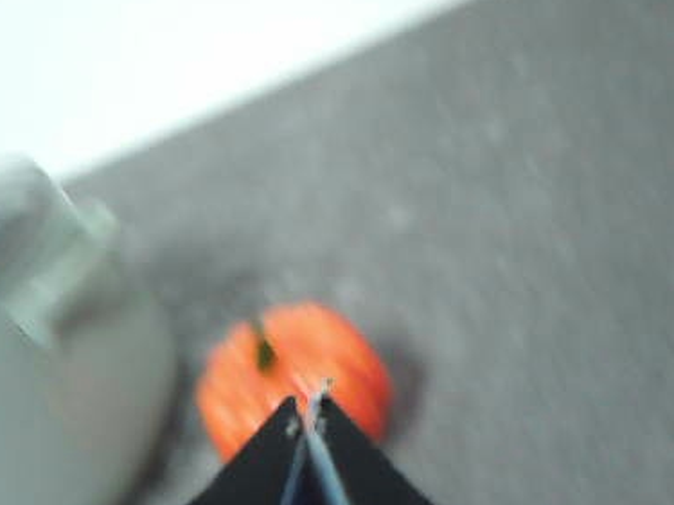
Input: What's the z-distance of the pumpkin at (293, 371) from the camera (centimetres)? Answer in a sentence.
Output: The z-distance from the camera to the pumpkin at (293, 371) is 33.2 cm.
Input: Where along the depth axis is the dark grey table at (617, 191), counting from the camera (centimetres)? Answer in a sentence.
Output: The dark grey table at (617, 191) has a depth from the camera of 40.8 cm.
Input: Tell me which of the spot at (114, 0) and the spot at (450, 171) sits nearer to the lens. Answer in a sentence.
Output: Comparing the spot at (114, 0) with the spot at (450, 171), the nearer to the camera is the spot at (450, 171).
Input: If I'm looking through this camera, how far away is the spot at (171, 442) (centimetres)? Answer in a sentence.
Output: The distance from the camera to the spot at (171, 442) is 42.4 cm.
